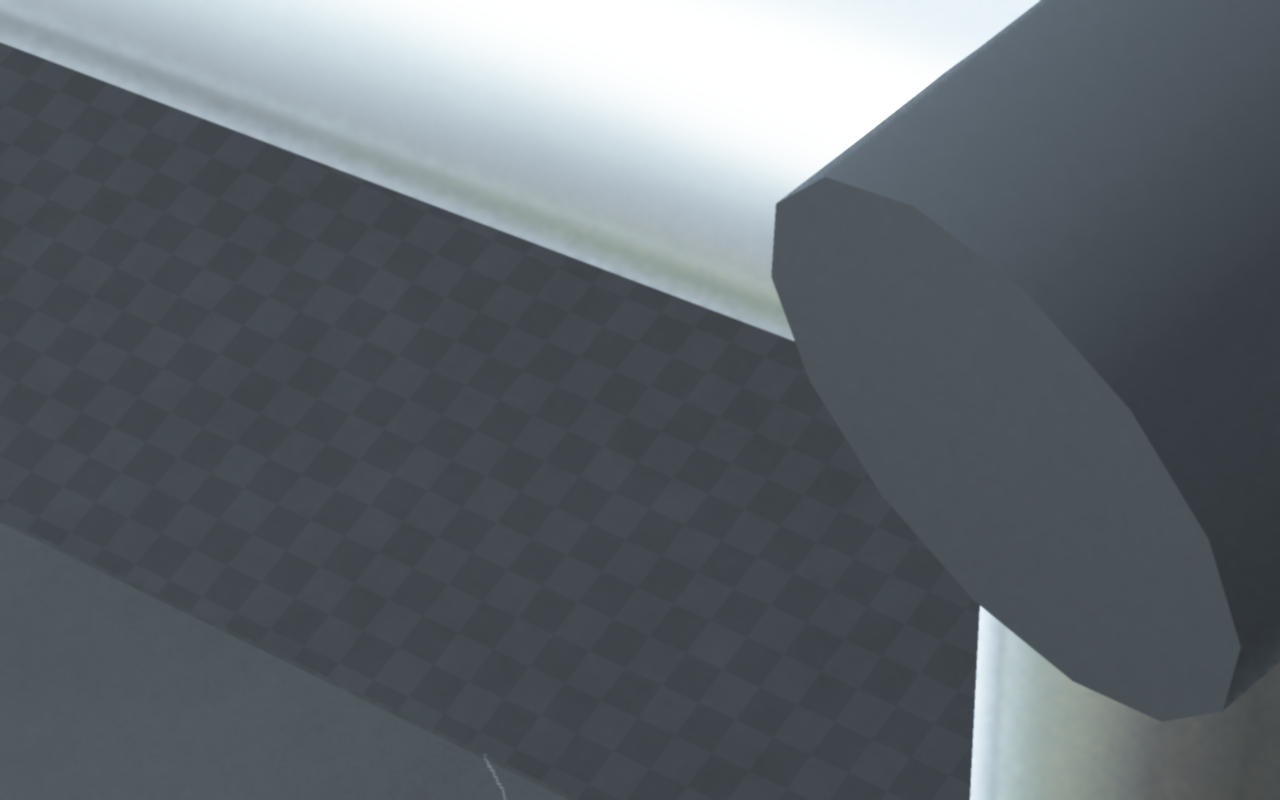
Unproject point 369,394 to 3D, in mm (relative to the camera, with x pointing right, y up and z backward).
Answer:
(-130, 3, -2243)

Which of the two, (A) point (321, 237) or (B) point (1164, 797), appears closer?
(B) point (1164, 797)

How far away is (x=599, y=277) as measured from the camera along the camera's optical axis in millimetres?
2266

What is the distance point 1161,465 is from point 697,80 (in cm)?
9.8

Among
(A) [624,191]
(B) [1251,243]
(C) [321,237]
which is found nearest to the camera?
(B) [1251,243]

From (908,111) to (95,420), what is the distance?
5.792ft

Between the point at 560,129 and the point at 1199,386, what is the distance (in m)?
0.119

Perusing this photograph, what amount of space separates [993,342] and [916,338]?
18 millimetres

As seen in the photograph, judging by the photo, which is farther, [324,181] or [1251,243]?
[324,181]

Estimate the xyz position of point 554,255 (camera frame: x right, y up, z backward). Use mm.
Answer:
(-42, 70, -2279)

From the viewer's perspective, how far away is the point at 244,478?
7.293 ft

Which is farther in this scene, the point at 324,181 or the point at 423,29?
the point at 324,181

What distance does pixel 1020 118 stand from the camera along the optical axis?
0.505 m

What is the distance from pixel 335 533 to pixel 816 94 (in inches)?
65.21

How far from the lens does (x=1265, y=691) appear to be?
57.1 cm

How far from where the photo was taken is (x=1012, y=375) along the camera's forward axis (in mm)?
507

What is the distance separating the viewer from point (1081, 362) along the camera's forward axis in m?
0.490

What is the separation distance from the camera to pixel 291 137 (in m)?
0.643

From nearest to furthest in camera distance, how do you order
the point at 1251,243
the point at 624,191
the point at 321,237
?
the point at 1251,243 < the point at 624,191 < the point at 321,237

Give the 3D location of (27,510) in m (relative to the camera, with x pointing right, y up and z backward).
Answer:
(-0.292, -0.053, -2.231)

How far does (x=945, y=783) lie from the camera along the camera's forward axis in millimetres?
2059

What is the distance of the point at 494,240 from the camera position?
229.1cm
